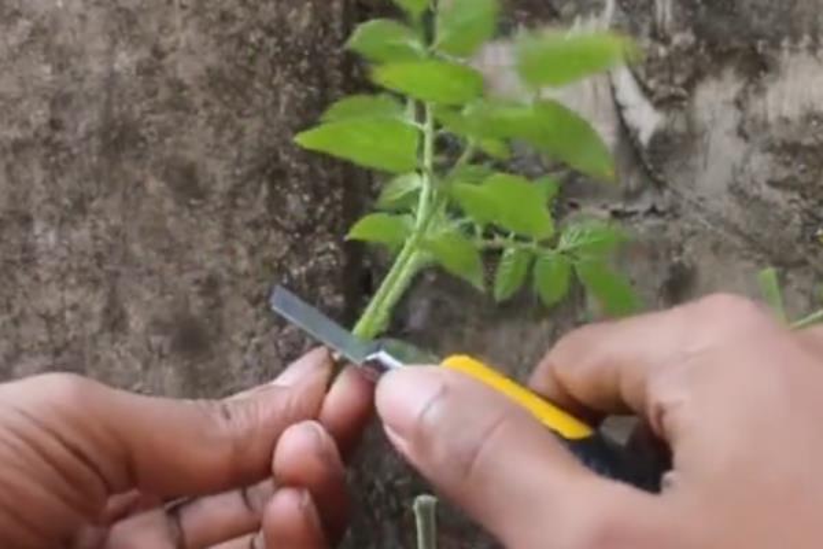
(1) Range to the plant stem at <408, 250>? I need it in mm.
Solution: 723 mm
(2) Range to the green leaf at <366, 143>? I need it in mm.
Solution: 690 mm
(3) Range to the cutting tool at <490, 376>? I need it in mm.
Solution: 670 mm
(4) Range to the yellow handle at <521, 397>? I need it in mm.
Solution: 666 mm
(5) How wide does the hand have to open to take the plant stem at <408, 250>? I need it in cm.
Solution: 0.5 cm
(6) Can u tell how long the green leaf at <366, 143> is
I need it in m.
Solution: 0.030 m
